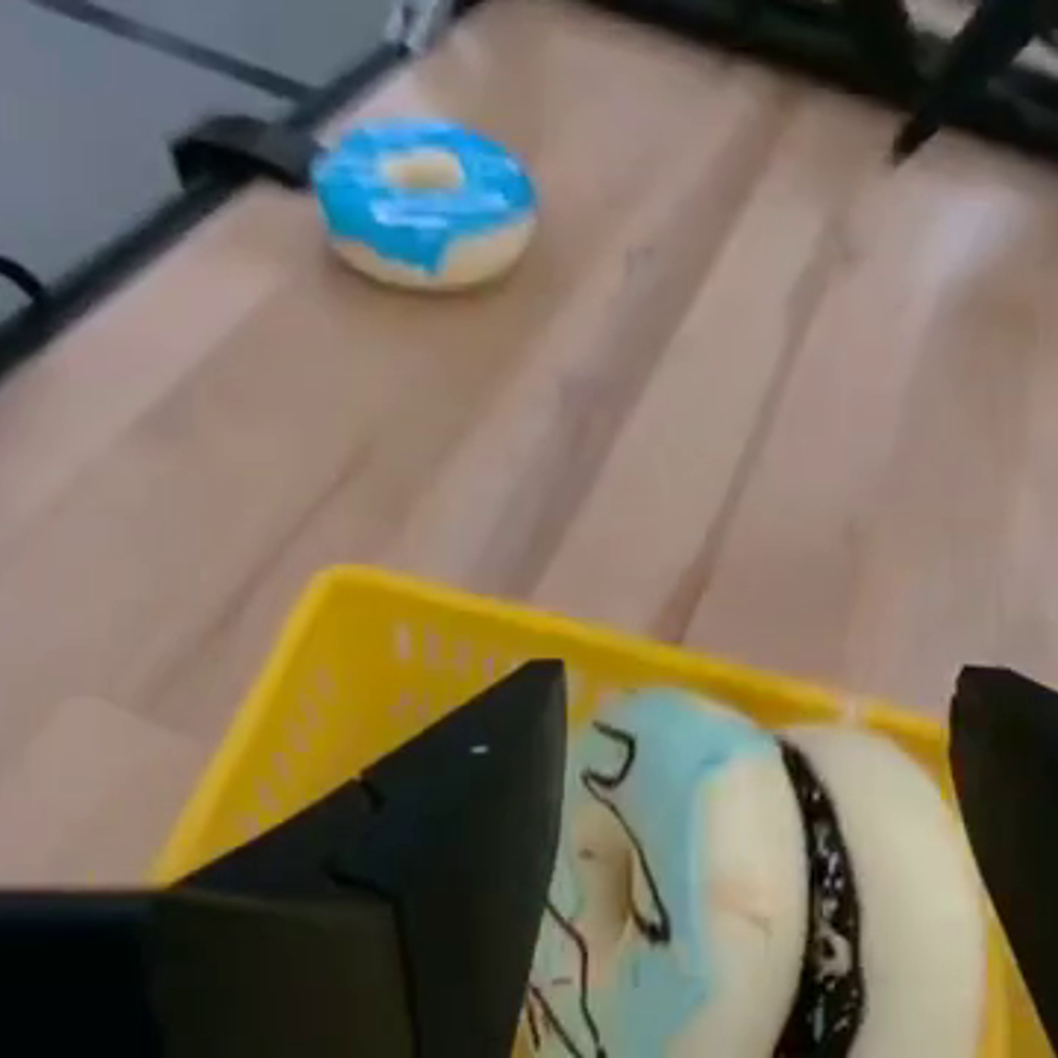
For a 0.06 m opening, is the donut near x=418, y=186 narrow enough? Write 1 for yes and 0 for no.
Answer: 0
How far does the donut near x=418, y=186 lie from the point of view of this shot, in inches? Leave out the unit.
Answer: 13.9
